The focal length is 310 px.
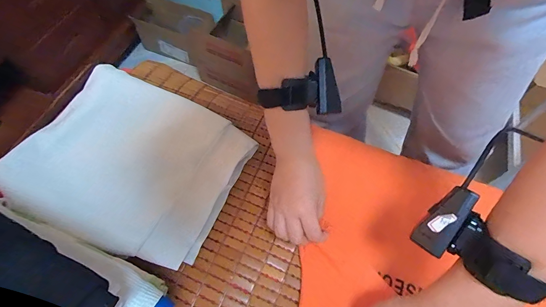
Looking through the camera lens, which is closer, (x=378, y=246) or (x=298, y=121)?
(x=298, y=121)

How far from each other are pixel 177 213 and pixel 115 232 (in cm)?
8.1

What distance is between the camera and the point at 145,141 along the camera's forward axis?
47.5cm

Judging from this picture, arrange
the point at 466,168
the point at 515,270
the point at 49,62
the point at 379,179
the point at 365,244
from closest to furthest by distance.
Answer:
the point at 515,270 → the point at 365,244 → the point at 379,179 → the point at 466,168 → the point at 49,62

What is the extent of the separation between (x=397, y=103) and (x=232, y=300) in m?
0.765

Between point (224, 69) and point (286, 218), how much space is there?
86.7cm

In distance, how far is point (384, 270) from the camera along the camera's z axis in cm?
42.0

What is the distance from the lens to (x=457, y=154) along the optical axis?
1.963ft

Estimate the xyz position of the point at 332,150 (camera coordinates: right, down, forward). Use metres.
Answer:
(0.097, -0.004, 0.507)

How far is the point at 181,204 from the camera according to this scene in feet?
1.382

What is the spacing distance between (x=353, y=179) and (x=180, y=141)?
0.276 metres

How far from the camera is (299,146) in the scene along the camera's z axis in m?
0.380

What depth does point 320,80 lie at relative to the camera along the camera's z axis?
1.241ft

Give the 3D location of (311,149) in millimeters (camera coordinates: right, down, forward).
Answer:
(48, -5, 386)

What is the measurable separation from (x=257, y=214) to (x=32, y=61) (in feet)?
3.125

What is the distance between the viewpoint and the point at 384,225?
44.0 cm

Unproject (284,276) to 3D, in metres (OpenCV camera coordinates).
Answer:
(0.014, 0.164, 0.413)

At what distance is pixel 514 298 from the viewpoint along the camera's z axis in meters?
0.258

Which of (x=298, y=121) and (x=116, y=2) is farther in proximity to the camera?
(x=116, y=2)

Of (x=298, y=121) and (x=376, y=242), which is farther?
(x=376, y=242)

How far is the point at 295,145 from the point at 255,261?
0.553 feet

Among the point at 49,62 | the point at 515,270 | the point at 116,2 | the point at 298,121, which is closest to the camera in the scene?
the point at 515,270

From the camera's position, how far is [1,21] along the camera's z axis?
77.3 centimetres
